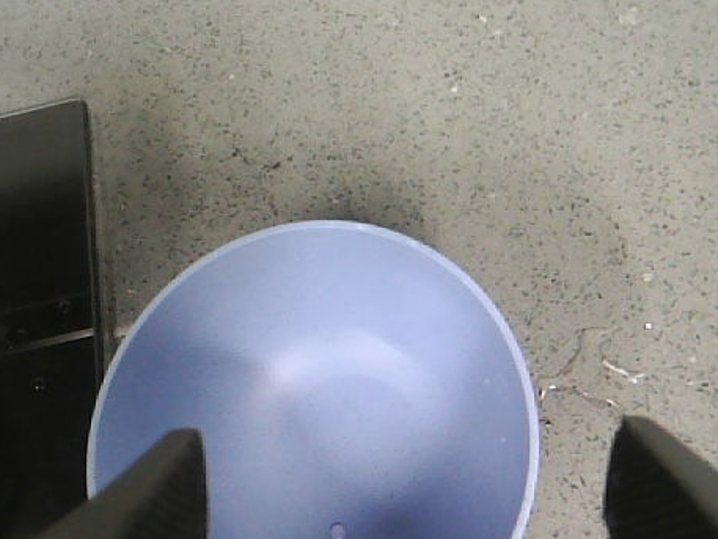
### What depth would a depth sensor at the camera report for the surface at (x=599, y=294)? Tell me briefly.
I'd estimate 12.6 inches.

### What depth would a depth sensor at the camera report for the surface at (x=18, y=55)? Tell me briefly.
I'd estimate 16.7 inches.

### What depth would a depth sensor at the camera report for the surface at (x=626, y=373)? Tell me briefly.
I'd estimate 12.1 inches.

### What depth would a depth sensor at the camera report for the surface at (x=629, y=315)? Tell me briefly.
I'd estimate 12.3 inches.

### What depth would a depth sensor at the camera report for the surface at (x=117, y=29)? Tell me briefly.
I'd estimate 16.5 inches.

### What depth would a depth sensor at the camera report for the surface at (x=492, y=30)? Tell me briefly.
I'd estimate 14.7 inches.

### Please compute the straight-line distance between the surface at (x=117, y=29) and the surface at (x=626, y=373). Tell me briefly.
About 12.2 inches apart.

